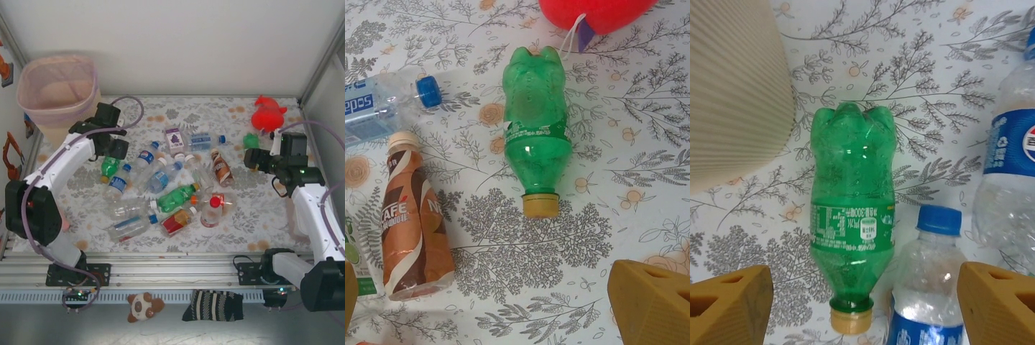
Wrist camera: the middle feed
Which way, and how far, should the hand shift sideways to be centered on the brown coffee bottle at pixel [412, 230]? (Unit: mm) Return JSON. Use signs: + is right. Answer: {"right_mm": -58}
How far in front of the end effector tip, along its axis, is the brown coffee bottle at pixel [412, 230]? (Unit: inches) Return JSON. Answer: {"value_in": 4.8}
